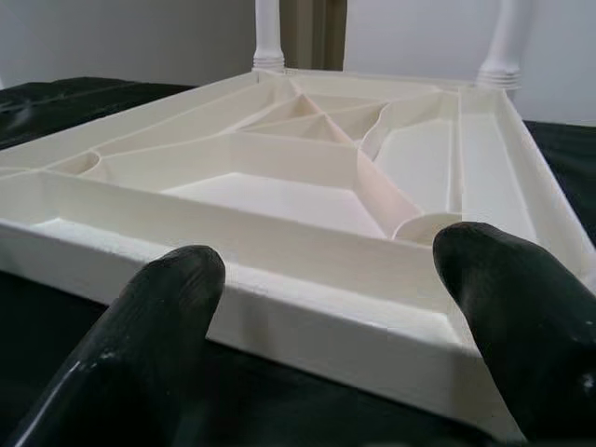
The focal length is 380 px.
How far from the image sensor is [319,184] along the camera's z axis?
259 millimetres

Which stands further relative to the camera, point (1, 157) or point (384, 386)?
point (1, 157)

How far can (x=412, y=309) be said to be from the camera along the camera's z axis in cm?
14.0

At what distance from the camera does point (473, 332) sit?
0.09 meters

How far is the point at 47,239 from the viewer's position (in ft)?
0.49

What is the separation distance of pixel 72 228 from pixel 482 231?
18.5 centimetres

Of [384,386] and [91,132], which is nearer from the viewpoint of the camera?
[384,386]

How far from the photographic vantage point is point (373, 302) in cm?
14.4

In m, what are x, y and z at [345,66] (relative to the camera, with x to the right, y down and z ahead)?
(0.081, -0.260, 0.638)

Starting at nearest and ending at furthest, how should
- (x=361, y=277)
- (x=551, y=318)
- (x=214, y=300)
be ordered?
(x=551, y=318) < (x=214, y=300) < (x=361, y=277)

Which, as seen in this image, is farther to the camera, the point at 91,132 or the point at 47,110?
the point at 47,110

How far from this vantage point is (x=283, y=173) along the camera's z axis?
0.870 feet

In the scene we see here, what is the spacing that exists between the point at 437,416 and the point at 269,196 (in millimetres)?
164

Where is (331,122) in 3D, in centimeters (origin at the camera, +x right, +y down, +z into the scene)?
(2.6, -7.6, 29.5)

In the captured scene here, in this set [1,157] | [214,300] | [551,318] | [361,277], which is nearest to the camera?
[551,318]

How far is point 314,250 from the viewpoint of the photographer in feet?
0.47

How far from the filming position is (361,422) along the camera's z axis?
121mm

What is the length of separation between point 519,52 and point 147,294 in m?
0.53

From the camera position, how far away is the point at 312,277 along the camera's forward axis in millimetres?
152

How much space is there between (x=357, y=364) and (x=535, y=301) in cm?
7.1

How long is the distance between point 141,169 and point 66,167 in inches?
1.59

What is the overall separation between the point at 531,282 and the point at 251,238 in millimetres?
104

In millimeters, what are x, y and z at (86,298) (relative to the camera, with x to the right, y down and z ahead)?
(-90, 34, 160)
